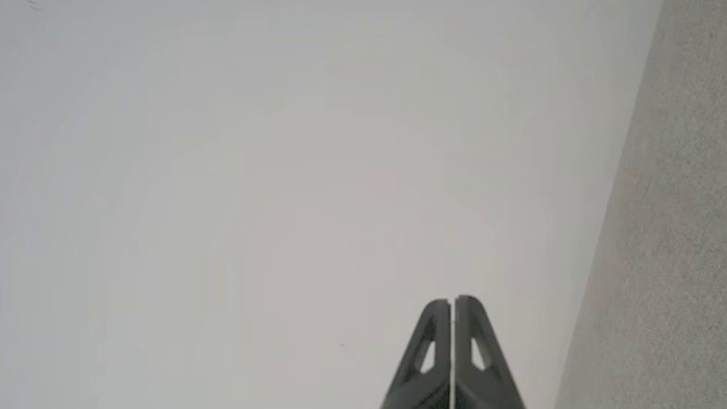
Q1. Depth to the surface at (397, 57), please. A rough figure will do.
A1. 0.48 m

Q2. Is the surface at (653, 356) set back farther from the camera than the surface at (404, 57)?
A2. no

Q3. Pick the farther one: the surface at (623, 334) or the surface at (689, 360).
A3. the surface at (623, 334)

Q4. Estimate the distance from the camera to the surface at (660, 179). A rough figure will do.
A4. 0.27 m

